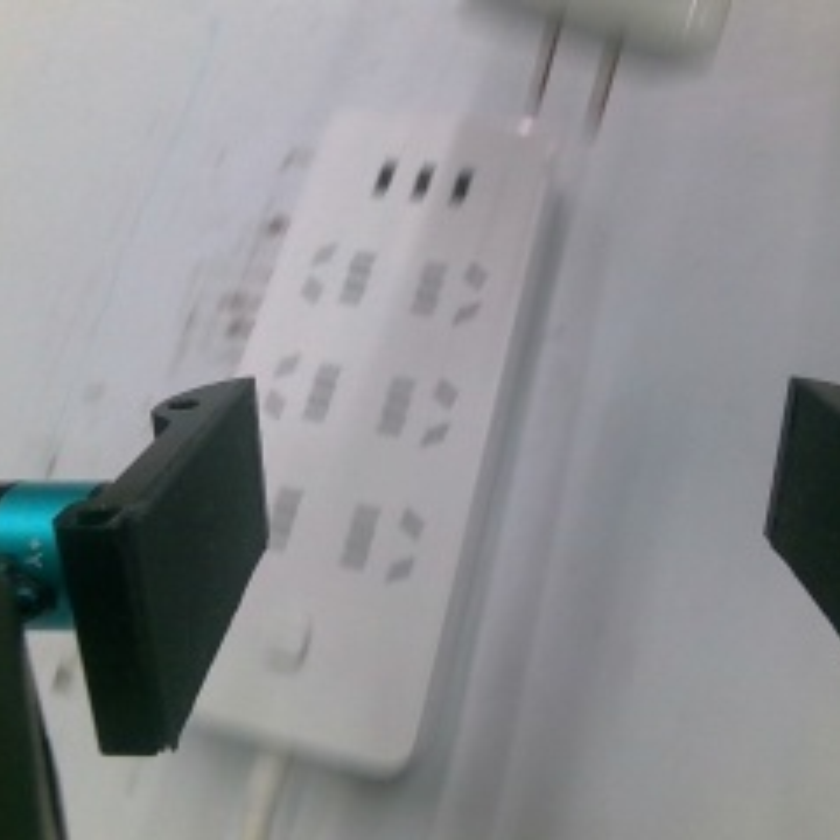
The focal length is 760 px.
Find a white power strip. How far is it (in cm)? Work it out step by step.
Position in the image: (383, 351)
Edge pixels: (290, 748), (435, 124)
Span in the image = sqrt((435 - 290)^2 + (748 - 124)^2) = 641 px
True span: about 20.9 cm
Depth = focal length * true span / span in the image = 760 * 20.9 / 641 = 24.8 cm
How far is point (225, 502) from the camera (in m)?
0.099
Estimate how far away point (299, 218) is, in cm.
26.7
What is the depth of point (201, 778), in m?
0.233
